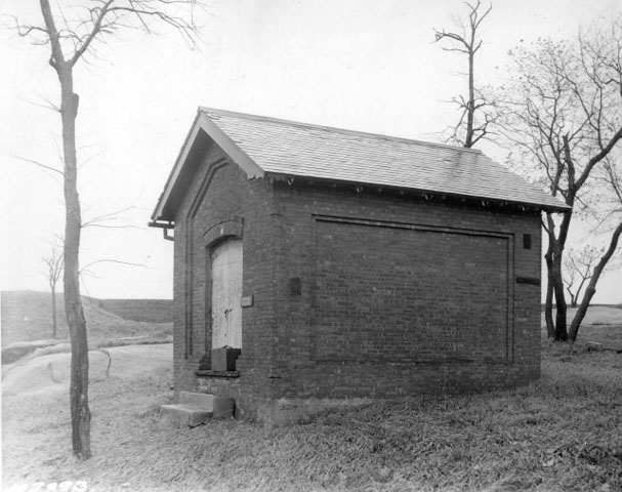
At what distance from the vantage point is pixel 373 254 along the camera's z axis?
47.2 feet

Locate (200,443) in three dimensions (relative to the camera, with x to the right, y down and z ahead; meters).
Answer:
(-1.86, 3.32, 12.94)

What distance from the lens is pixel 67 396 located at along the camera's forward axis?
2059 cm

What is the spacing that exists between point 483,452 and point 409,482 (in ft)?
3.74

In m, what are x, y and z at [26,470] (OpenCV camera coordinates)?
(-4.90, 3.87, 13.23)

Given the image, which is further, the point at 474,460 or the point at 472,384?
the point at 472,384

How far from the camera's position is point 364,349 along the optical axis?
14078mm

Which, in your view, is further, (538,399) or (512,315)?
(512,315)

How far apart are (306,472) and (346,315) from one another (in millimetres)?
3743

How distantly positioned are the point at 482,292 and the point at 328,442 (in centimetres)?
539

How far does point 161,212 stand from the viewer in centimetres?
1758

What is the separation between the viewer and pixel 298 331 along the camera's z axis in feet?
44.0

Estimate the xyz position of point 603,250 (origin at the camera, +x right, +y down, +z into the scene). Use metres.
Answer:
(14.45, 0.23, 38.03)

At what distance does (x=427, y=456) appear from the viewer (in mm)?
10641

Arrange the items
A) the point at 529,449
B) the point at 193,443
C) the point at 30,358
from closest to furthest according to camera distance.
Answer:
the point at 529,449 < the point at 193,443 < the point at 30,358

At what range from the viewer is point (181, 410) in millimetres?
14703

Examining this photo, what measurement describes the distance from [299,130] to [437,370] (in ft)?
18.9

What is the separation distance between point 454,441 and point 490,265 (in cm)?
553

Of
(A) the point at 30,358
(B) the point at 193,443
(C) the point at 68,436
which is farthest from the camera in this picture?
(A) the point at 30,358

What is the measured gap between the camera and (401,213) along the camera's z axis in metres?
14.6

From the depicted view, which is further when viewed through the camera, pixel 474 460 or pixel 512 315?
pixel 512 315

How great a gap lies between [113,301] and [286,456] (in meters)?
32.0

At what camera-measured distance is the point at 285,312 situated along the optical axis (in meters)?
13.3
